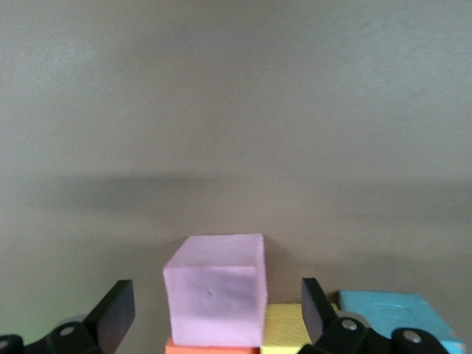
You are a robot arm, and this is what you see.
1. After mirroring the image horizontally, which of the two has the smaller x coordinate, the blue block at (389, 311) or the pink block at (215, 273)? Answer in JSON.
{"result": "the blue block"}
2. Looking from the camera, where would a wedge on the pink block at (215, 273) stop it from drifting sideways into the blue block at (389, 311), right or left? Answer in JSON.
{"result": "right"}
